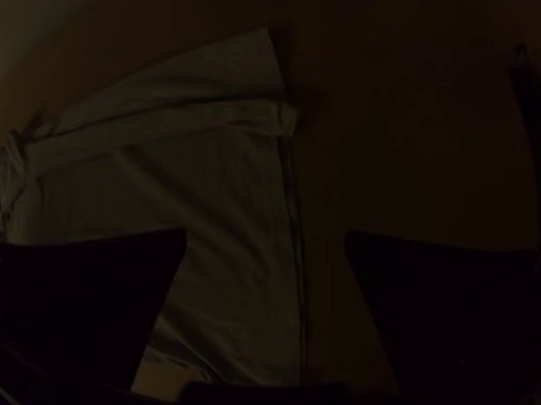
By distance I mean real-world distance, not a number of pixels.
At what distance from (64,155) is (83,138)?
0.045 m

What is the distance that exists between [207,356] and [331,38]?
369 millimetres

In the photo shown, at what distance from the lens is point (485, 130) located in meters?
0.198

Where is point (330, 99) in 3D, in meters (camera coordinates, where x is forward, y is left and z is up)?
(0.226, -0.057, 0.096)

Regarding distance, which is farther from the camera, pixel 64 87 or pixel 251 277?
pixel 64 87

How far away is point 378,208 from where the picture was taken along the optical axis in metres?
0.220

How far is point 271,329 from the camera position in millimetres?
236

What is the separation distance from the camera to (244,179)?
237 mm

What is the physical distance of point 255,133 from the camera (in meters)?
0.233

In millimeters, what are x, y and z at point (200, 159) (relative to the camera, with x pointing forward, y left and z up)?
(243, 68, 41)

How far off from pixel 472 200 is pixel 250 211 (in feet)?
0.736

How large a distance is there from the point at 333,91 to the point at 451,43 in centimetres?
17.1

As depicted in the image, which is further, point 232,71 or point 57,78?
point 57,78

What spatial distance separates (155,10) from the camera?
0.849 feet

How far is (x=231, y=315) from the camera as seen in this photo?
24.1 cm

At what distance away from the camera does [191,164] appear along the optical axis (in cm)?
24.4

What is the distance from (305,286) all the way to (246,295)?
57mm

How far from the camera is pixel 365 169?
0.727 feet

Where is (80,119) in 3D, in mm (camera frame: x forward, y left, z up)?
(264, 255, 103)

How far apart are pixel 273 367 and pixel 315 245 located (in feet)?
0.471

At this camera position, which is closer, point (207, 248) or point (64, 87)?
point (207, 248)
